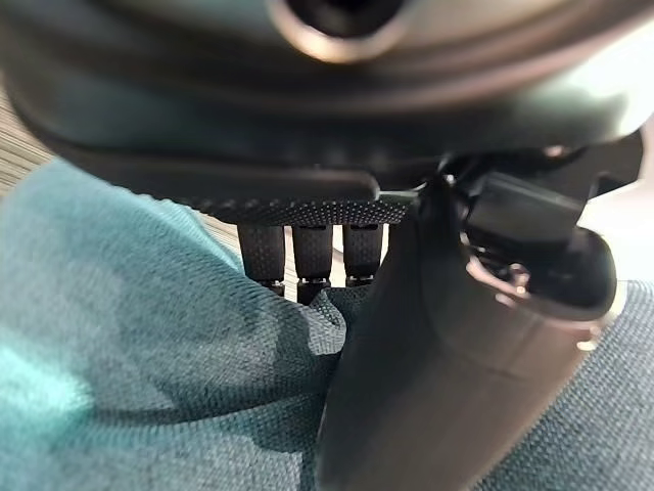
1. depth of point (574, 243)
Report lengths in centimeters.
The camera is 6.5 centimeters from point (574, 243).
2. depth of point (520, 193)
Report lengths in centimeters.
The camera is 6.3 centimeters from point (520, 193).
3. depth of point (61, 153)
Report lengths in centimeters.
The camera is 6.1 centimeters from point (61, 153).
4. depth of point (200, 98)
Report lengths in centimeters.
The camera is 5.3 centimeters from point (200, 98).
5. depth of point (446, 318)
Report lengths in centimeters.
The camera is 6.7 centimeters from point (446, 318).
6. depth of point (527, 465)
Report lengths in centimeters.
The camera is 7.9 centimeters from point (527, 465).
